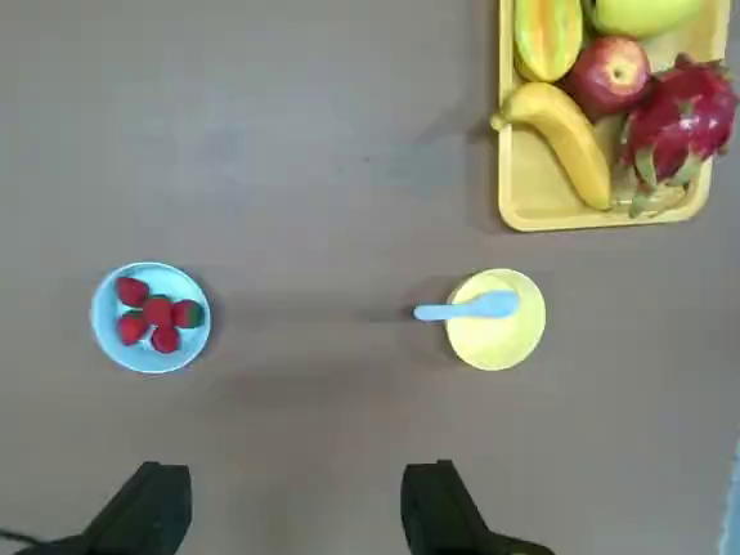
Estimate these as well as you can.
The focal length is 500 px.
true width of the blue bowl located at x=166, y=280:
0.121 metres.
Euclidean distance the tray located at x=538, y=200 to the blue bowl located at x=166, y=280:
0.441 metres.
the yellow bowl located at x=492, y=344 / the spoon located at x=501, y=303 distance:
0.052 metres.
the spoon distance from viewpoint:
0.588 metres.
